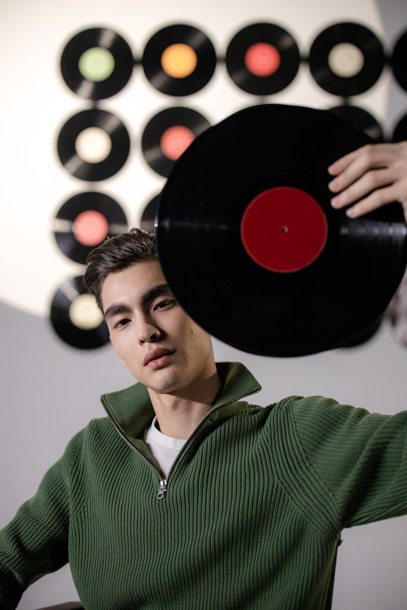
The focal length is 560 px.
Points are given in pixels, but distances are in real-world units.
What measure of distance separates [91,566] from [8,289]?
1.12 meters

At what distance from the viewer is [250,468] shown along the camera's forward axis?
106 centimetres

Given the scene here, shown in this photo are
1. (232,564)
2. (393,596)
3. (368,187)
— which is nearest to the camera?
(368,187)

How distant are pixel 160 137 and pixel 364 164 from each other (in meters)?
1.31

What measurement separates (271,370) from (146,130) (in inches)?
36.3

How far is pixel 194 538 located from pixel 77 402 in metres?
1.01

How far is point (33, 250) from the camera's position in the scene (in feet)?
6.47

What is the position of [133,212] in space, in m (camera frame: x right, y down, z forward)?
(-0.24, -0.32, 1.94)

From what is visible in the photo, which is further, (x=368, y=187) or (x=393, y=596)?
(x=393, y=596)

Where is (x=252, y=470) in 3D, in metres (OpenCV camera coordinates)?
(0.09, 0.31, 1.05)

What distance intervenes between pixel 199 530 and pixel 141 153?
1.31 m

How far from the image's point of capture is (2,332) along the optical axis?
77.6 inches

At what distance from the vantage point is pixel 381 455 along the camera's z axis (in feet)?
2.90

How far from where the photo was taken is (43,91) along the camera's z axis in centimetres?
197

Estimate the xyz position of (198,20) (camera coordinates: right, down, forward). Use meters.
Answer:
(-0.02, -0.97, 1.92)

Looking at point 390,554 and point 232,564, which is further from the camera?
point 390,554

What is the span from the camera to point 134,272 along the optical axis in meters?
1.18

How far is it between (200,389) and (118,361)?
804 mm

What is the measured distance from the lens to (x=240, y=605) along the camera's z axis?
3.31ft

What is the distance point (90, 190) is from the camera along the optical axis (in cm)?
195

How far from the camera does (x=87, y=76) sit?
76.3 inches

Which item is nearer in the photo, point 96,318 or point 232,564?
point 232,564

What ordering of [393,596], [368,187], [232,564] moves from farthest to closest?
1. [393,596]
2. [232,564]
3. [368,187]
